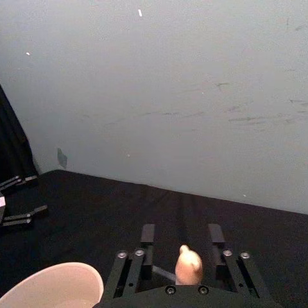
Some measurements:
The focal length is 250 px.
closest to lens, the spot at x=149, y=192 or the spot at x=15, y=287 ... The spot at x=15, y=287.
the spot at x=273, y=101 distance from viewpoint ... 0.356 metres.
closer to viewer the spot at x=232, y=43 vs the spot at x=121, y=195 ... The spot at x=232, y=43.
the spot at x=149, y=192 ↔ the spot at x=15, y=287 distance ... 0.327 metres.
3D distance between the spot at x=277, y=39 and the spot at x=5, y=243 ... 0.619 metres.
the spot at x=277, y=39/the spot at x=5, y=243 closer to camera ... The spot at x=277, y=39.
